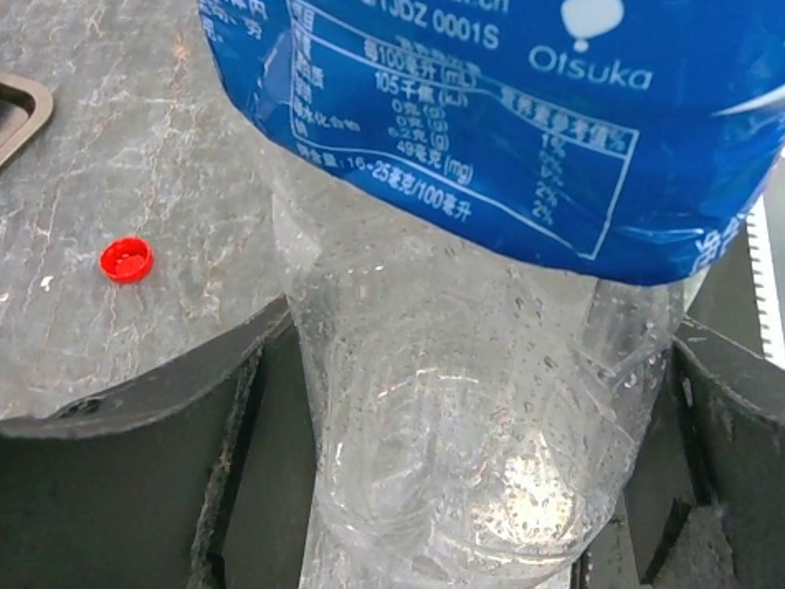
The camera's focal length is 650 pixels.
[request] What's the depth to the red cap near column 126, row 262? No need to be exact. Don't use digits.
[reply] forty-two centimetres
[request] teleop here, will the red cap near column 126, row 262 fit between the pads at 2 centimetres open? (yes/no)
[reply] no
